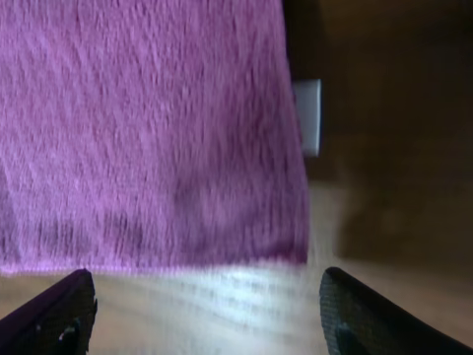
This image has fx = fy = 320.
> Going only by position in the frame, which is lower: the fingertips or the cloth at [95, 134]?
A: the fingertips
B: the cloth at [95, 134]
A
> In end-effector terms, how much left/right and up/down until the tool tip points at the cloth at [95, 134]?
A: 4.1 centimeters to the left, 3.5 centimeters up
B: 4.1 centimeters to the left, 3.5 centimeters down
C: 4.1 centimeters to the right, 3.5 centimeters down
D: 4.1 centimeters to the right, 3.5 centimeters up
A
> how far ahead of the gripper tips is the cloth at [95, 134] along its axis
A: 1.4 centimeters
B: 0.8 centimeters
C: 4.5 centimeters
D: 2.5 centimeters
C
